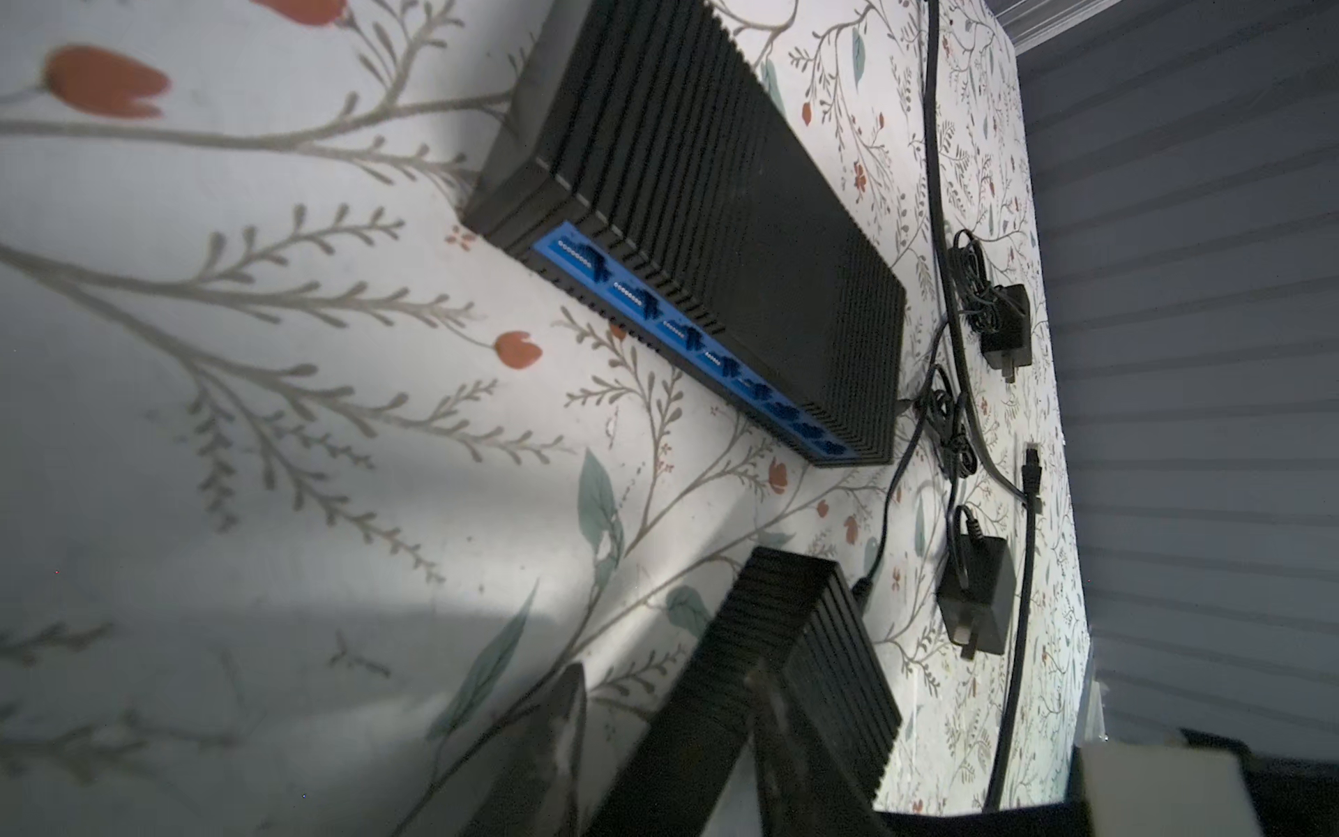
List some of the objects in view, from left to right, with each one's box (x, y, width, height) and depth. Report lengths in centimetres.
1. black network switch: [463, 0, 442, 465], 8.7 cm
2. black network switch: [586, 548, 315, 289], 11.9 cm
3. black power adapter: [937, 507, 79, 153], 24.4 cm
4. black power adapter: [981, 284, 51, 99], 34.5 cm

